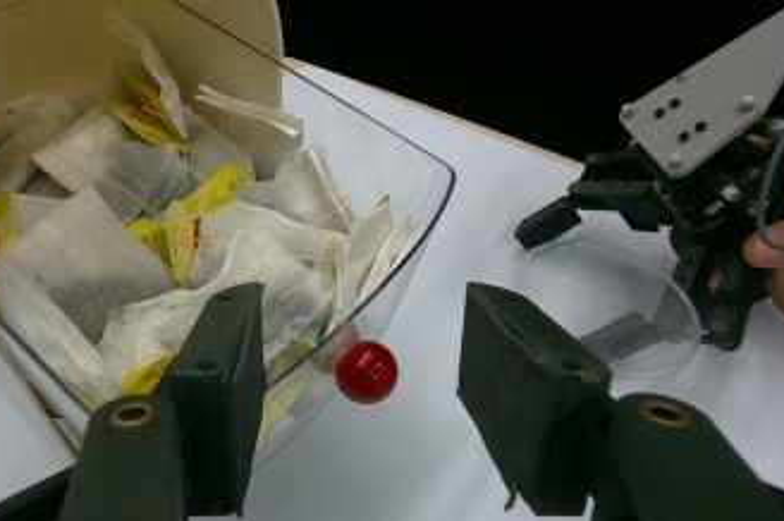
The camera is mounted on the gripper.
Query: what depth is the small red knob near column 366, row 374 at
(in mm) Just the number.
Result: 138
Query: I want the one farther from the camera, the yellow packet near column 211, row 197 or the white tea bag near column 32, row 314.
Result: yellow packet
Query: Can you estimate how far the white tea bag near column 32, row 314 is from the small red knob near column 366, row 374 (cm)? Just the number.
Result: 9
